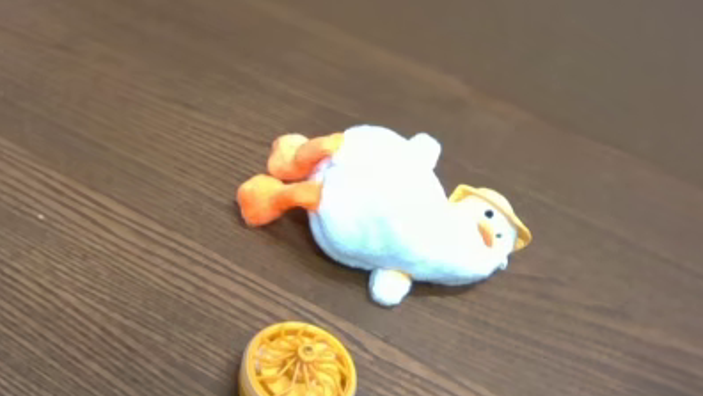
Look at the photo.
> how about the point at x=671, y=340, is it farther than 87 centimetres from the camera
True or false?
False
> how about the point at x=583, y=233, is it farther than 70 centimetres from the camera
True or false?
False
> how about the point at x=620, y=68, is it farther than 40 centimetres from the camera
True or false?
True
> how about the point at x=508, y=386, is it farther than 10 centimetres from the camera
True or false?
True
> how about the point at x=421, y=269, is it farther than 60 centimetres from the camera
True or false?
False
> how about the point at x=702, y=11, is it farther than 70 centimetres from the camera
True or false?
False
